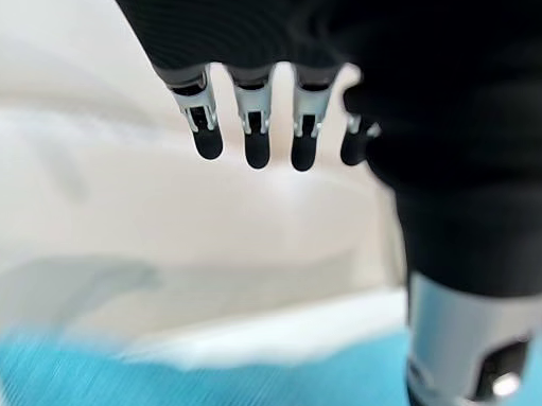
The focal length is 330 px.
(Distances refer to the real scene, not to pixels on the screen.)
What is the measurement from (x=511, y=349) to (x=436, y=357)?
0.014 metres

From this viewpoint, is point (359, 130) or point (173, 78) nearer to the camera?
point (173, 78)

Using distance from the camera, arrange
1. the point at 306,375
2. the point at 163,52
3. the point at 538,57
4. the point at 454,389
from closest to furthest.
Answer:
the point at 538,57 < the point at 454,389 < the point at 163,52 < the point at 306,375

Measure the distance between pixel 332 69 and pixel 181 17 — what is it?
0.148 feet

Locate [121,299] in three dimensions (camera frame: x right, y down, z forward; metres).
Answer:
(-0.104, 0.068, 0.242)

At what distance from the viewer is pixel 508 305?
1.92 inches

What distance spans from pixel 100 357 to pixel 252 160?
12.0 cm

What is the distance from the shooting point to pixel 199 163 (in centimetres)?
28.4

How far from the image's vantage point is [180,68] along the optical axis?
99 mm

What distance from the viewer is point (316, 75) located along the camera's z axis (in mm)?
111

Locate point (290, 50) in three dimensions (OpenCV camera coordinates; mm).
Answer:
(5, -36, 79)

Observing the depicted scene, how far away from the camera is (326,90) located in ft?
0.518

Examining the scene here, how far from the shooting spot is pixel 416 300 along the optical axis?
61mm

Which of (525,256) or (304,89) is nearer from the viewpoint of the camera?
(525,256)

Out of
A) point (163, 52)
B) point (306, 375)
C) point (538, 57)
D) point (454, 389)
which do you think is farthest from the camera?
point (306, 375)

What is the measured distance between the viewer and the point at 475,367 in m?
0.056

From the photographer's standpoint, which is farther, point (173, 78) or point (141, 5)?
point (173, 78)

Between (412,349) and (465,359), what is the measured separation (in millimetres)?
15

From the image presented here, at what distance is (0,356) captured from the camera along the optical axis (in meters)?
0.123

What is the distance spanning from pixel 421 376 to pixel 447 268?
0.107 ft

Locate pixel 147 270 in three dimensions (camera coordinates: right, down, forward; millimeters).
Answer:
(-89, 50, 253)

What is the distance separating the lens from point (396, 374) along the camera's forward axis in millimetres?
157
